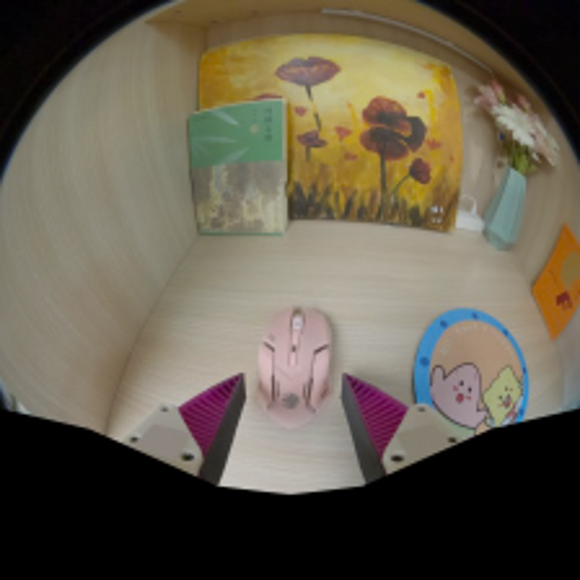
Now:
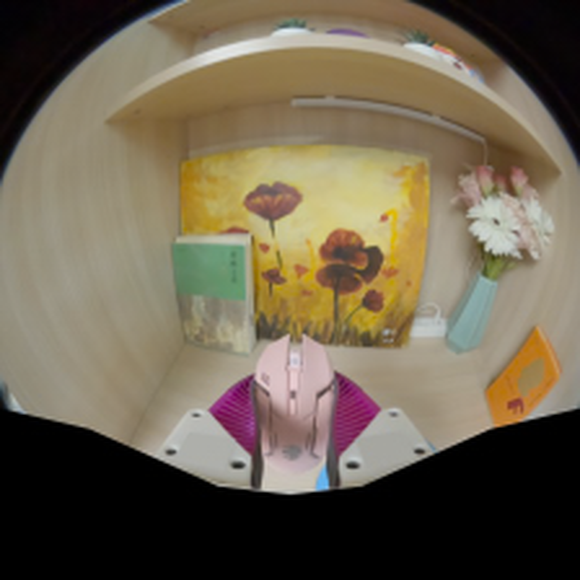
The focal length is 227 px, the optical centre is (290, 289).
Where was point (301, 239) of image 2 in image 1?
[342, 103]
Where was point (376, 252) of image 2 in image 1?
[418, 122]
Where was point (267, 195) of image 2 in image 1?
[302, 66]
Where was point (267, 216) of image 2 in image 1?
[303, 82]
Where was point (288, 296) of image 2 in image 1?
[329, 160]
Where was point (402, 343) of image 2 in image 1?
[449, 226]
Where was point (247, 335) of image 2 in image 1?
[281, 206]
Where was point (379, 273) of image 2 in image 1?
[423, 143]
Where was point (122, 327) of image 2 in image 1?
[123, 191]
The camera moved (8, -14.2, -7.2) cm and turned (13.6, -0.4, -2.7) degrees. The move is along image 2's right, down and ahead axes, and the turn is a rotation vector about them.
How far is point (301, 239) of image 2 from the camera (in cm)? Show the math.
Match in image 1: (342, 103)
Lens distortion: too large to triangulate
Estimated depth ≈ 40.4 cm
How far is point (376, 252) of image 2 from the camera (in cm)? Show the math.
Match in image 1: (418, 122)
Lens distortion: too large to triangulate
Estimated depth ≈ 38.6 cm
